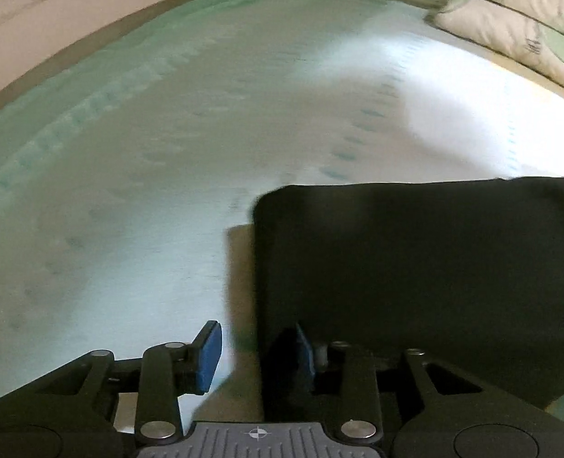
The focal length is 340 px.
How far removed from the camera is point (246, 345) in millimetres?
165

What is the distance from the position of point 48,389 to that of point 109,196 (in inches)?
7.69

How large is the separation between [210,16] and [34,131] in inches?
12.60

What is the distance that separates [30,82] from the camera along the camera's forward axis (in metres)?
0.311

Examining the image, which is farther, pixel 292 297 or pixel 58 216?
pixel 58 216

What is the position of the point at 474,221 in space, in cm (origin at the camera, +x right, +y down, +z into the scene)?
(12.5, -0.7, 19.4)

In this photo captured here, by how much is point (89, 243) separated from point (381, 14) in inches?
24.42

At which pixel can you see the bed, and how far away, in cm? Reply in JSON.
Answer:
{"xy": [123, 185], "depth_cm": 24.1}

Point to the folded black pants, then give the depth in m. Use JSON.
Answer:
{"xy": [419, 267], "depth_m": 0.175}

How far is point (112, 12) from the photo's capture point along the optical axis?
344 millimetres

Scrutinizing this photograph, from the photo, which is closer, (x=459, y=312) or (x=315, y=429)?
(x=315, y=429)

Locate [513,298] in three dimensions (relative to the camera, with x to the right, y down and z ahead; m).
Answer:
(0.140, 0.038, 0.166)

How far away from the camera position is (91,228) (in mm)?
216

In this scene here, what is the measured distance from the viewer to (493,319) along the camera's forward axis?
158 mm

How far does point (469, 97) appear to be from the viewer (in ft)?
1.127

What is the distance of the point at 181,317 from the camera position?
0.578ft

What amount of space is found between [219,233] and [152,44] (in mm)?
331

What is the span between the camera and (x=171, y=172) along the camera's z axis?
0.248m

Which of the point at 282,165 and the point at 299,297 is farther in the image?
the point at 282,165
